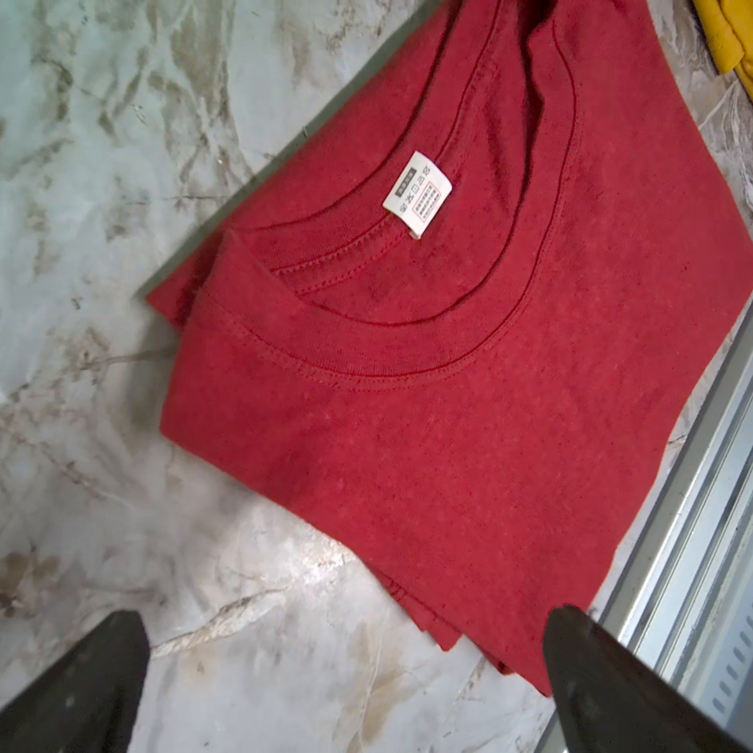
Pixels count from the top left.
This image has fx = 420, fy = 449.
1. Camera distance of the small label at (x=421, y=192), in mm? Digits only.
166
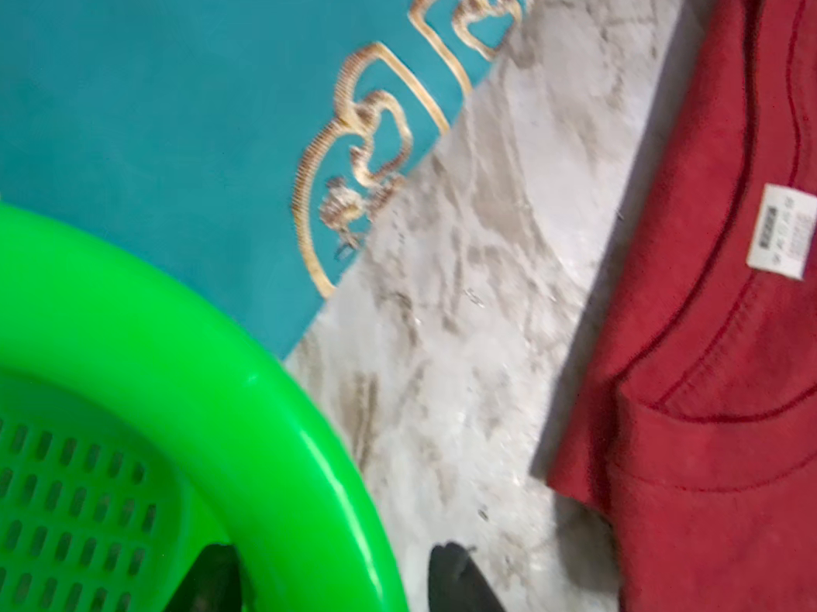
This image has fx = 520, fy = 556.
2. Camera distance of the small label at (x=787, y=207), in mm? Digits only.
168
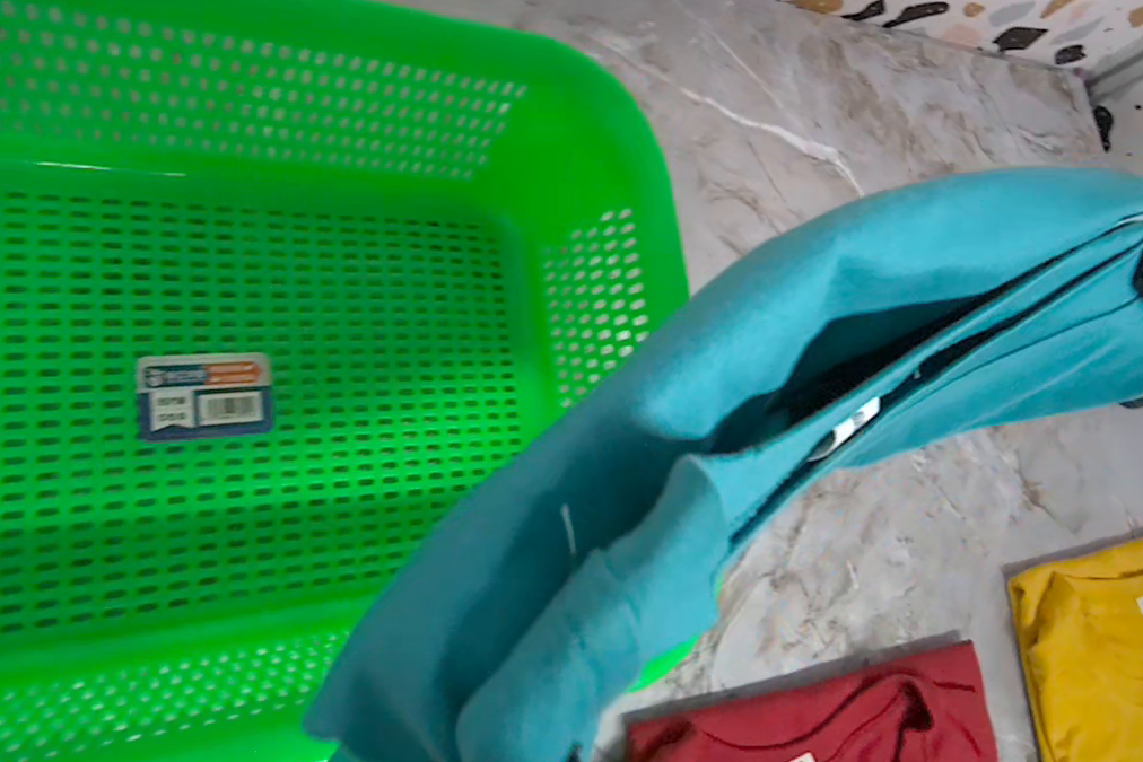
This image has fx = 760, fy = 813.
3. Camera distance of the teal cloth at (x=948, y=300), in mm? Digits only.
151
